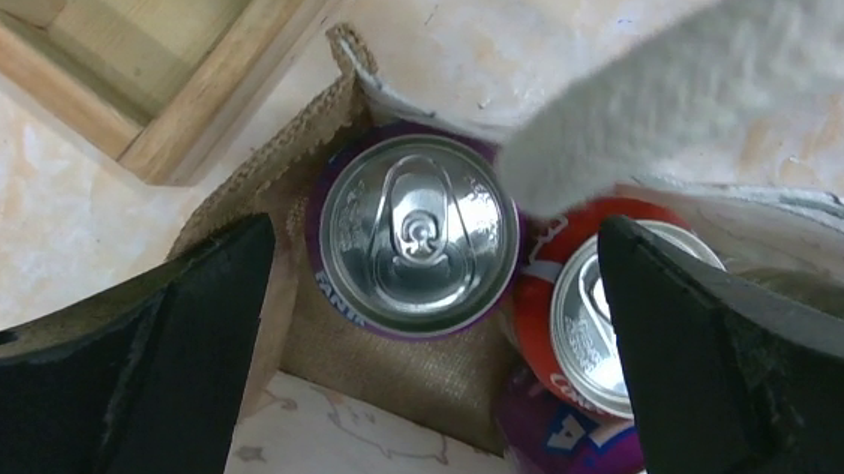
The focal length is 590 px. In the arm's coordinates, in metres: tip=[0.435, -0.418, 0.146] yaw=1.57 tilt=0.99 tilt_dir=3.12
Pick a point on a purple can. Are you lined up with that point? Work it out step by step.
Purple can: pixel (417, 233)
Going straight down, the gripper lands at: (434, 230)
Offset right in the picture: about -0.005 m
Offset up in the picture: about -0.001 m
Picture right, in the arm's axes = (cos(yaw), sin(yaw)) = (cos(1.57), sin(1.57)) = (0.001, 1.000)
Picture up, in the arm's axes = (-sin(yaw), cos(yaw)) = (-1.000, 0.001)
Move = offset right * picture right + offset up * picture up = -0.005 * (0.001, 1.000) + (-0.001) * (-1.000, 0.001) = (0.001, -0.005) m
Goal = tip + move = (0.435, -0.418) + (0.001, -0.005) = (0.436, -0.423) m
Distance to move = sqrt(0.001^2 + (-0.005)^2) = 0.005 m
Lined up (within 0.02 m)? 0.005 < 0.02, so yes
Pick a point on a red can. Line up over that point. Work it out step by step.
Red can: pixel (580, 326)
Going straight down, the gripper lands at: (434, 230)
Offset right in the picture: about 0.040 m
Offset up in the picture: about -0.027 m
Picture right, in the arm's axes = (cos(yaw), sin(yaw)) = (cos(1.57), sin(1.57)) = (0.001, 1.000)
Picture up, in the arm's axes = (-sin(yaw), cos(yaw)) = (-1.000, 0.001)
Move = offset right * picture right + offset up * picture up = 0.040 * (0.001, 1.000) + (-0.027) * (-1.000, 0.001) = (0.027, 0.040) m
Goal = tip + move = (0.435, -0.418) + (0.027, 0.040) = (0.462, -0.378) m
Distance to move = sqrt(0.027^2 + 0.040^2) = 0.048 m
Lined up to begin with (within 0.02 m)? 0.048 >= 0.02, so no
